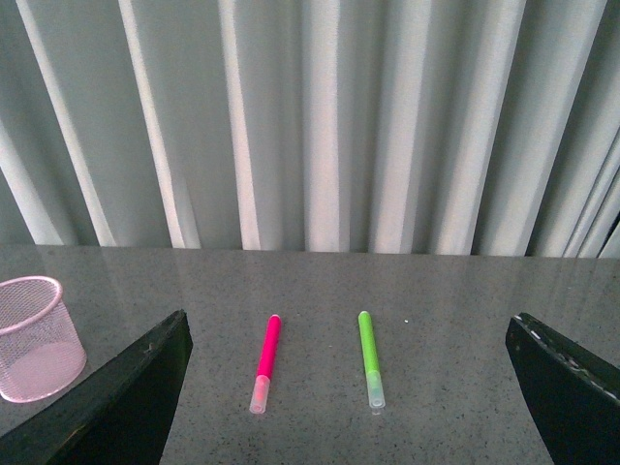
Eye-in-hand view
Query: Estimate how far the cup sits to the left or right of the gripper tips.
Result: Left by 27 cm.
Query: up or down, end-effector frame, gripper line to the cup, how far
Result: Down by 20 cm.
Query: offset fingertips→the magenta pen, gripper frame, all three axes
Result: Left by 6 cm, down by 26 cm and forward by 22 cm.
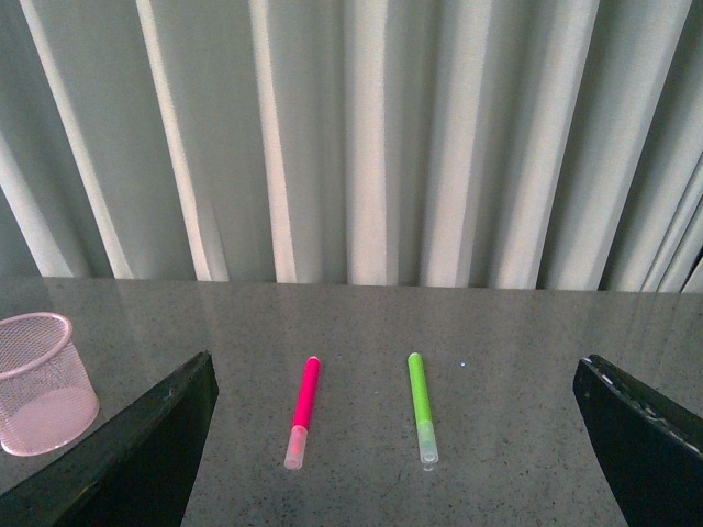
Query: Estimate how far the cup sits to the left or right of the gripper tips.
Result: Left by 27 cm.
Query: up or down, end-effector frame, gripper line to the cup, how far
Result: Down by 20 cm.
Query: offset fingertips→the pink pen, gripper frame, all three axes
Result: Left by 6 cm, down by 26 cm and forward by 21 cm.
